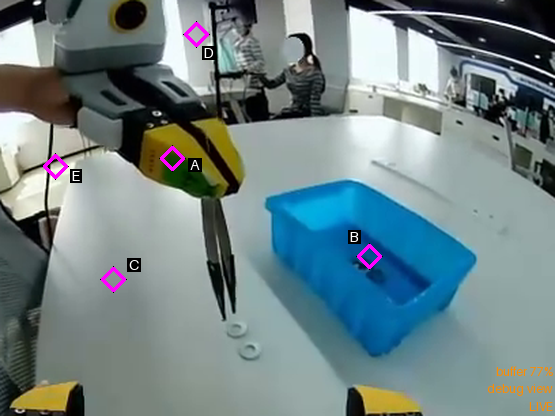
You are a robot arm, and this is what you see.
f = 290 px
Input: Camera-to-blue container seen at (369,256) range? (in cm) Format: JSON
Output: {"value_cm": 27.6}
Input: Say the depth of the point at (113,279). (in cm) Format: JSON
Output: {"value_cm": 23.2}
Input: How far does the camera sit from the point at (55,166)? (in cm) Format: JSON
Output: {"value_cm": 317.7}
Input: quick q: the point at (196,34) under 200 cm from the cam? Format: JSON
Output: {"value": false}
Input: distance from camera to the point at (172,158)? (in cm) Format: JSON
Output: {"value_cm": 13.0}
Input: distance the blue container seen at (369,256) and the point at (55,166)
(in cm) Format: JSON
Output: {"value_cm": 436.7}
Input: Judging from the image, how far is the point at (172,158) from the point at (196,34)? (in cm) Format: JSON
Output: {"value_cm": 436.2}
